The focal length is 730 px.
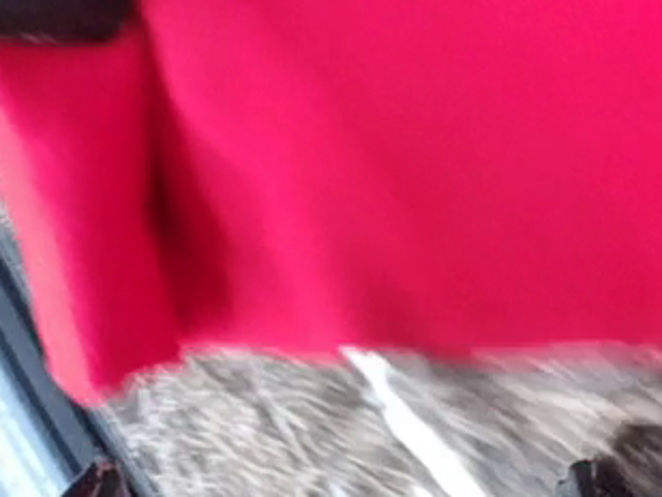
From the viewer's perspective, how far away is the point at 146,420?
0.17 meters

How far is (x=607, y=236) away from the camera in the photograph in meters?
0.08

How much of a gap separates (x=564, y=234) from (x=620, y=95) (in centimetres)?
1.8

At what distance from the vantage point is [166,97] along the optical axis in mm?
112

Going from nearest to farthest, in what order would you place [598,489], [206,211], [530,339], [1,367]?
[598,489]
[530,339]
[206,211]
[1,367]

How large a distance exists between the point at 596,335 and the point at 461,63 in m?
0.04

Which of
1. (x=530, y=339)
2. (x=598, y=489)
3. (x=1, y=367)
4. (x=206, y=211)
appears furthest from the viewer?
(x=1, y=367)

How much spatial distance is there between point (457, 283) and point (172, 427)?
94 mm

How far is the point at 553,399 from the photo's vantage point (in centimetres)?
9.3

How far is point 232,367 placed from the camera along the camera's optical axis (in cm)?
13.8

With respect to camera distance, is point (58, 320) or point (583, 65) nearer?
point (583, 65)

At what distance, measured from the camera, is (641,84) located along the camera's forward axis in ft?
0.22

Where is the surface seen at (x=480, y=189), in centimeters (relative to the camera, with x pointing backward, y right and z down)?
(-8.6, 1.8, -0.7)

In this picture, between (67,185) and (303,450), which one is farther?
(303,450)

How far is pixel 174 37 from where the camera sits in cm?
10.8

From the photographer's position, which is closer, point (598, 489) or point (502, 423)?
point (598, 489)

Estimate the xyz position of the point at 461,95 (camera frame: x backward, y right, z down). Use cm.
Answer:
(-8.3, 1.5, -1.8)

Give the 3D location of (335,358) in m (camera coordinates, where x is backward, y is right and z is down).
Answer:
(-0.118, 0.001, 0.018)

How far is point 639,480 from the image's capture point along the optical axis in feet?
0.29

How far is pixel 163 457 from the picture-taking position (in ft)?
0.56

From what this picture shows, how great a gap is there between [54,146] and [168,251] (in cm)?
2.7

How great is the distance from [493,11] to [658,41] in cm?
1.9
